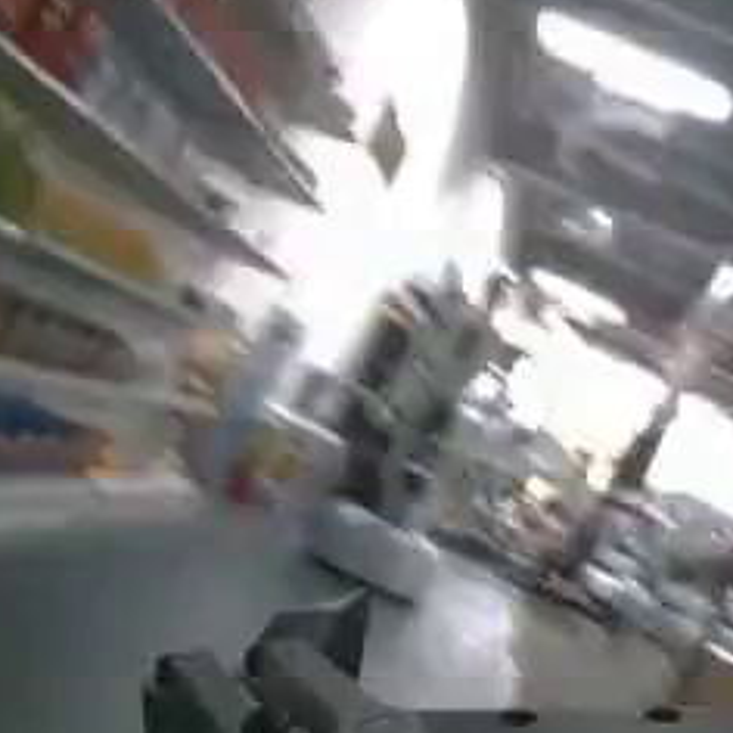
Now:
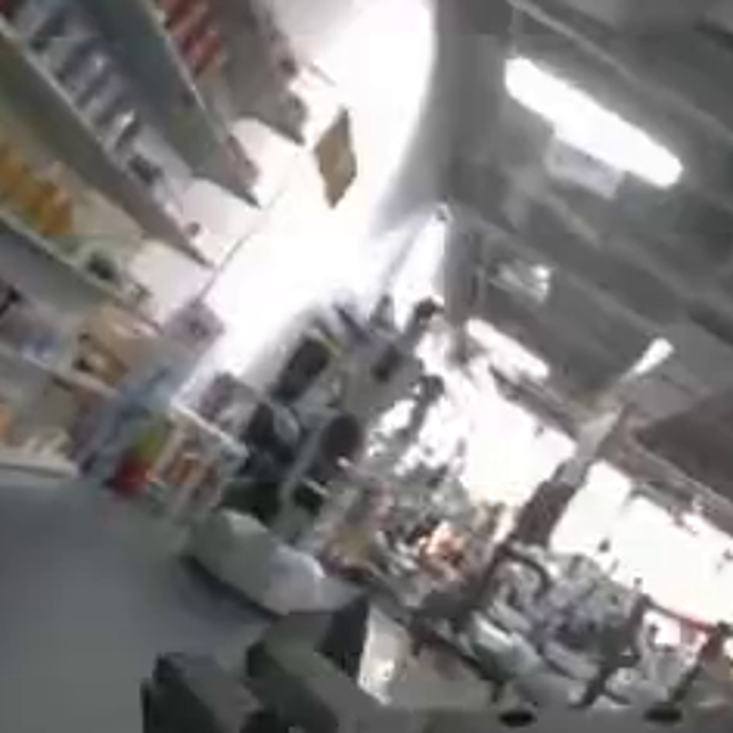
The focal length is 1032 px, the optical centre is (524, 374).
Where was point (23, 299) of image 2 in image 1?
[124, 341]
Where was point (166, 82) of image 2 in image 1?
[221, 112]
